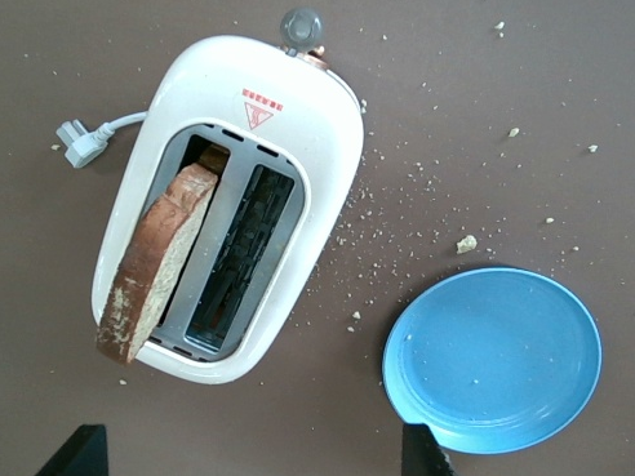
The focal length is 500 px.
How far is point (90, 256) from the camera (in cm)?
49.3
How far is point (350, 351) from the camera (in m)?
0.500
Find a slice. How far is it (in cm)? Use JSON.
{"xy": [164, 234], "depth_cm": 24.0}
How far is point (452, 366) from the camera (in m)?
0.489
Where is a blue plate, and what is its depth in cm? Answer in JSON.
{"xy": [494, 352], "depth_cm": 48.0}
